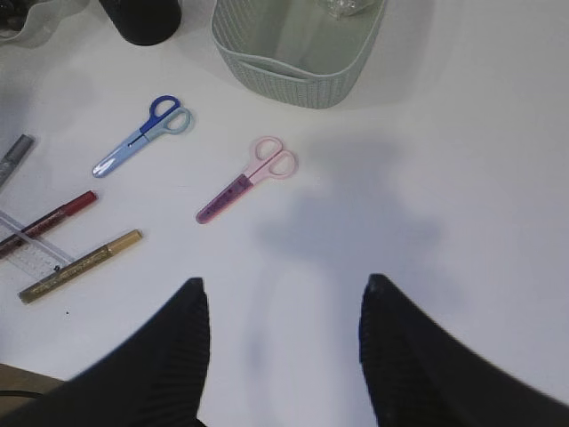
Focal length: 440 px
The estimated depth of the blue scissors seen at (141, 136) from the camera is 48.2 cm.
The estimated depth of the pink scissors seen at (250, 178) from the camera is 46.2 cm.
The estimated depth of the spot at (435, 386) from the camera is 7.0 cm.
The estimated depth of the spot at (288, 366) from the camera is 41.1 cm.
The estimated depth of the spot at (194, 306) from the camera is 10.1 cm.
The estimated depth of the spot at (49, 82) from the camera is 51.9 cm.
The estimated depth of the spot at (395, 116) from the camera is 47.9 cm.
